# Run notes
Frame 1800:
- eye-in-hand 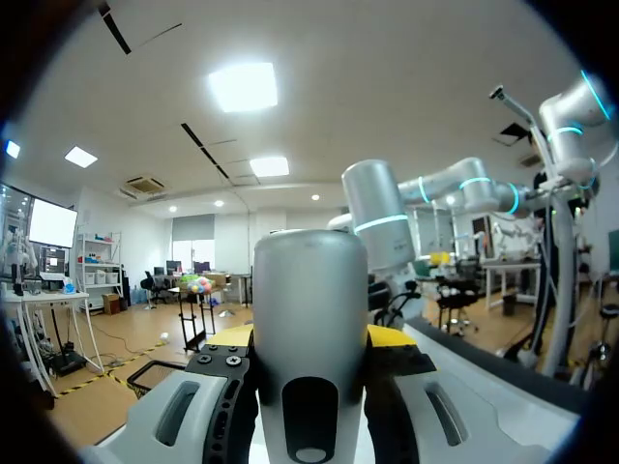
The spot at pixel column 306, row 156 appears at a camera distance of 3.08 m.
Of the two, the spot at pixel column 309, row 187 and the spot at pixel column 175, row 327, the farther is the spot at pixel column 309, row 187.
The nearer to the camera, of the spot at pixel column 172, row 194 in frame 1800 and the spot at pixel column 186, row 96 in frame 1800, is the spot at pixel column 186, row 96 in frame 1800.
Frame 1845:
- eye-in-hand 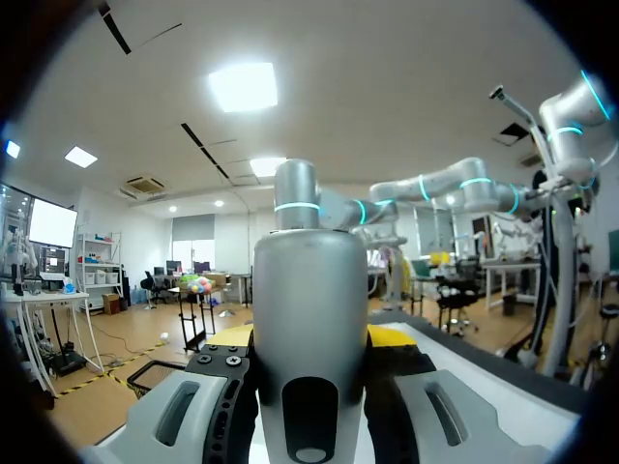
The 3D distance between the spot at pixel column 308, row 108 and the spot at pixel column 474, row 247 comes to 5.07 m.
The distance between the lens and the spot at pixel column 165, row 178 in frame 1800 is 2.98 m.
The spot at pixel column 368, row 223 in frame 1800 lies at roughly 0.32 m from the camera.
